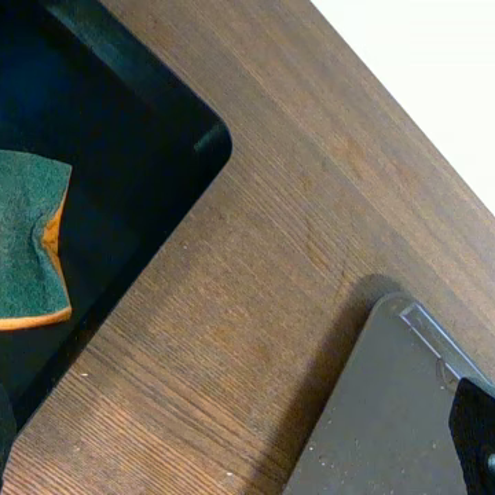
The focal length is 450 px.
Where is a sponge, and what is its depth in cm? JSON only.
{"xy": [15, 294], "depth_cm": 23.3}
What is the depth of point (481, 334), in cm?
46.4
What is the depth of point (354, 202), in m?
0.42
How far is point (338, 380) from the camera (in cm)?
35.1
